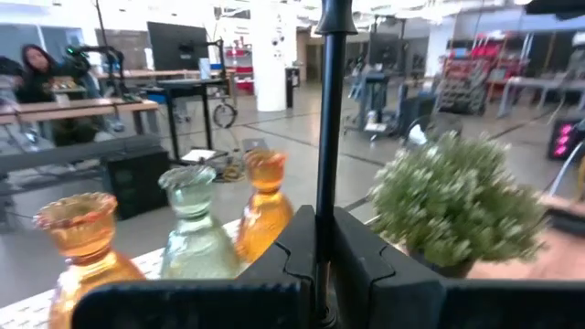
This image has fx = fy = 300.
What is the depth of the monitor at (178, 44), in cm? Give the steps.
True span: about 40.9 cm
Edge pixels: (178, 25), (178, 69)
Apparent span = 69 - 25 = 44 px
Distance from the camera = focal length * true span / apparent span = 300 * 40.9 / 44 = 278.9 cm
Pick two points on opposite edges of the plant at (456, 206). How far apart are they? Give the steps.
True span: about 14.9 cm
Edge pixels: (453, 134), (460, 263)
Apparent span = sqrt((460 - 453)^2 + (263 - 134)^2) = 129 px
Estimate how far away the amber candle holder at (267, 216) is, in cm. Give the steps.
True span: about 4.1 cm
Edge pixels: (247, 205), (291, 209)
Apparent span = sqrt((291 - 247)^2 + (209 - 205)^2) = 44 px
Distance from the camera = focal length * true span / apparent span = 300 * 4.1 / 44 = 28.0 cm
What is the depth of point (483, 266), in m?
0.459
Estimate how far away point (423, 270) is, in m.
0.063
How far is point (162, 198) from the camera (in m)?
2.430
